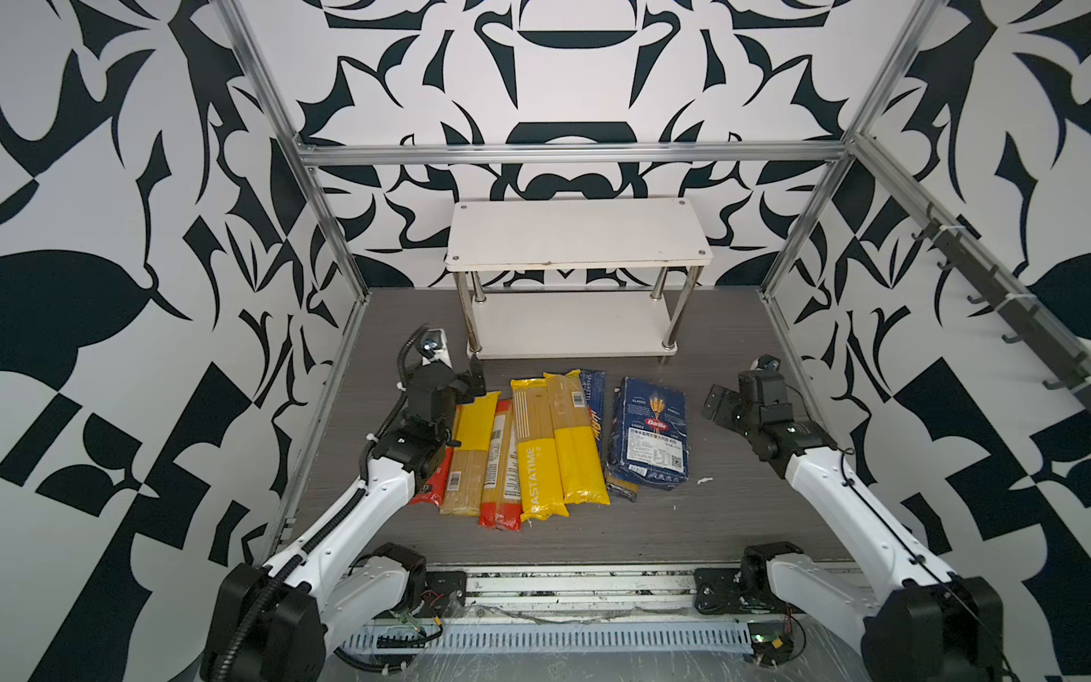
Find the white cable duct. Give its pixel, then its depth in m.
(352, 641), 0.710 m
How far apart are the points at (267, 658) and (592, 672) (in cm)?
50.1
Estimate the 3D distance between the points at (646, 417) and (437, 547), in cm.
47.7
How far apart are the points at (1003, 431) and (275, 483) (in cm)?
127.5
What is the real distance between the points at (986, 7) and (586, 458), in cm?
99.0
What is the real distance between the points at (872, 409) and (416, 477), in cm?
90.4
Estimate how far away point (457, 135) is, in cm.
93.8
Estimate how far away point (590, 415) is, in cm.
94.1
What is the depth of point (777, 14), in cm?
77.1
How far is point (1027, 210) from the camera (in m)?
0.607
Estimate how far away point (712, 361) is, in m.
1.081
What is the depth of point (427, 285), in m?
1.272
